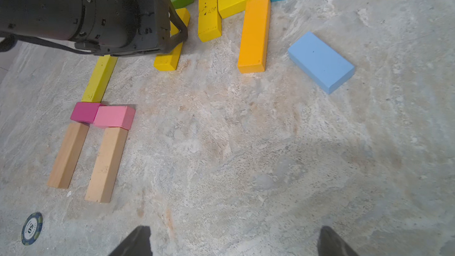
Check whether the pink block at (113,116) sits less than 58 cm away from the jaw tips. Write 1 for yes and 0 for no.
1
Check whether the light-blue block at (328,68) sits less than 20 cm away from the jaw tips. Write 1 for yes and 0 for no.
1
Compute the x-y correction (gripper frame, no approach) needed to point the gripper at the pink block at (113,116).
left by 16.9 cm / down by 5.0 cm
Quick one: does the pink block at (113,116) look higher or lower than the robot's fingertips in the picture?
higher
